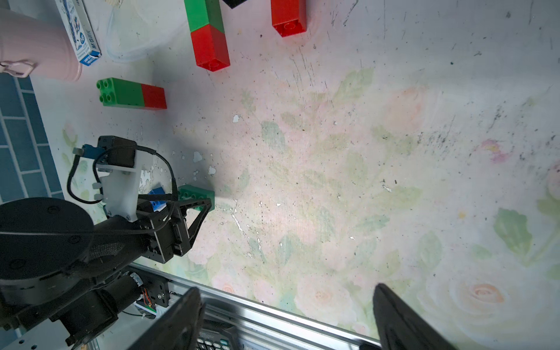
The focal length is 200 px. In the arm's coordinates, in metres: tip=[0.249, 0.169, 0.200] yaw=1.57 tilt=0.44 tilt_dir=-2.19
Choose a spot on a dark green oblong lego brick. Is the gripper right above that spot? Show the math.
Dark green oblong lego brick: at (208, 12)
Spot straight below the gripper: (334, 191)
Gap right in the picture: about -0.163 m
Gap up in the picture: about 0.211 m
Picture right, in the arm's axes = (cos(yaw), sin(yaw)) = (cos(1.57), sin(1.57)) = (0.001, 1.000)
Picture up, in the arm's axes = (-sin(yaw), cos(yaw)) = (-1.000, 0.001)
Move = gap right * picture right + gap up * picture up = -0.163 * (0.001, 1.000) + 0.211 * (-1.000, 0.001) = (-0.211, -0.163) m
Goal = tip + move = (0.249, 0.169) + (-0.211, -0.163) = (0.038, 0.006) m
Length of the move = sqrt((-0.211)^2 + (-0.163)^2) = 0.267 m
Lined up (within 0.02 m)? 0.267 >= 0.02, so no
